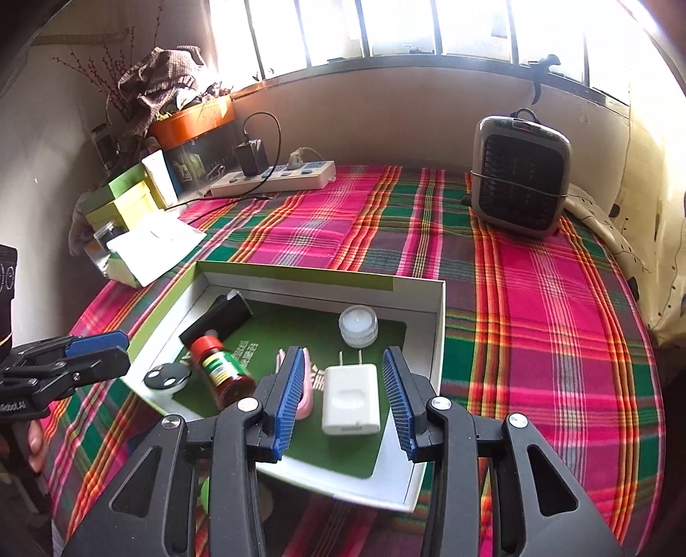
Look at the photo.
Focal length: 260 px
Depth to the spot at column 242, row 333, please. (in m) Digits only.

0.216

Depth to the spot at column 215, row 135, please. (in m) Digits only.

0.545

Depth to the spot at column 233, row 122, please. (in m) Digits only.

0.572

Depth to the spot at column 251, row 336, please. (in m) Digits only.

0.212

